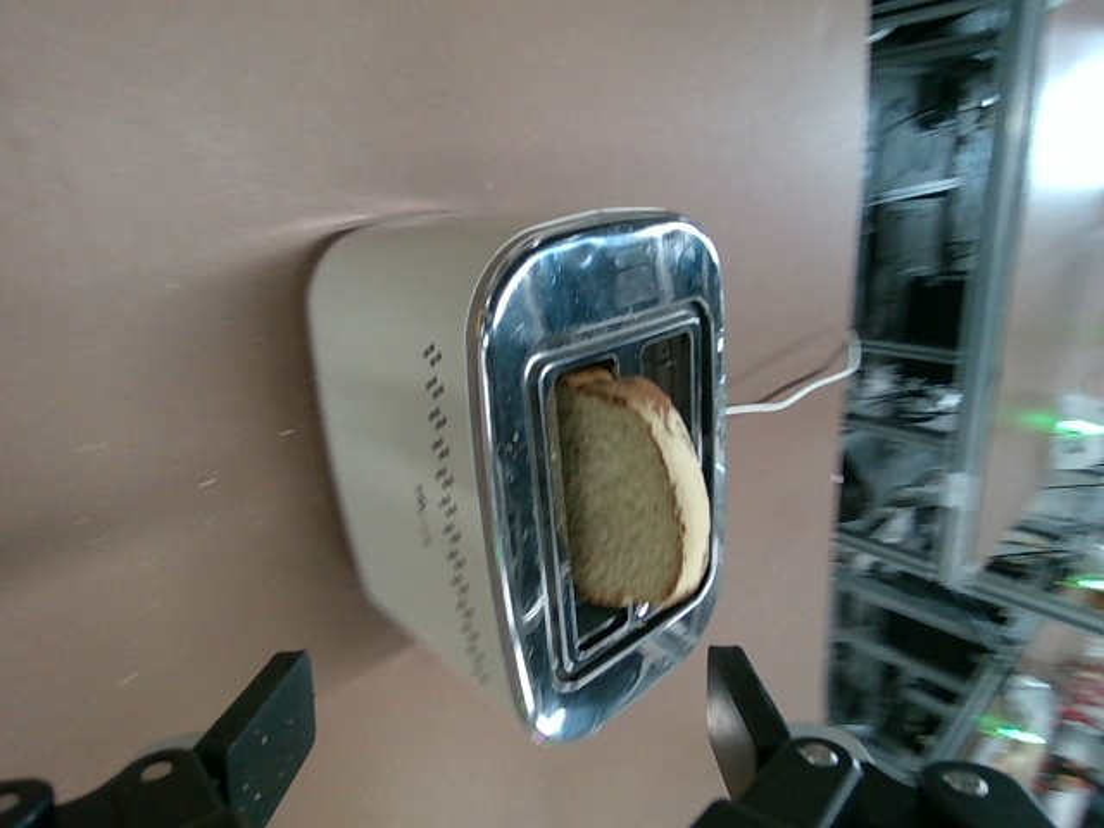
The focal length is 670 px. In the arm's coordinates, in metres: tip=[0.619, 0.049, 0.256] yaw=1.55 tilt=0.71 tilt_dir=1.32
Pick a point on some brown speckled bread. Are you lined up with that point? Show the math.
Brown speckled bread: pixel (633, 483)
Going straight down, the gripper lands at: (220, 435)
Error right in the image ≈ 0.107 m
Error up in the image ≈ 0.002 m
Image right, in the arm's axes = (cos(yaw), sin(yaw)) = (cos(1.55), sin(1.55)) = (0.021, 1.000)
Image up, in the arm's axes = (-sin(yaw), cos(yaw)) = (-1.000, 0.021)
Move = error right × image right + error up × image up = 0.107 × (0.021, 1.000) + 0.002 × (-1.000, 0.021) = (0.000, 0.107) m
New position = tip + move = (0.619, 0.049) + (0.000, 0.107) = (0.619, 0.156) m
Distance to move = √(0.000² + 0.107²) = 0.107 m
Lined up (within 0.02 m)? 0.107 ≥ 0.02, so no
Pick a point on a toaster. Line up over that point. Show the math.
Toaster: pixel (451, 319)
Going straight down, the gripper lands at: (220, 435)
Error right in the image ≈ 0.049 m
Error up in the image ≈ 0.071 m
Image right, in the arm's axes = (cos(yaw), sin(yaw)) = (cos(1.55), sin(1.55)) = (0.021, 1.000)
Image up, in the arm's axes = (-sin(yaw), cos(yaw)) = (-1.000, 0.021)
Move = error right × image right + error up × image up = 0.049 × (0.021, 1.000) + 0.071 × (-1.000, 0.021) = (-0.070, 0.050) m
New position = tip + move = (0.619, 0.049) + (-0.070, 0.050) = (0.549, 0.099) m
Distance to move = √((-0.070)² + 0.050²) = 0.086 m
Lined up before the move (within 0.02 m)? 0.086 ≥ 0.02, so no
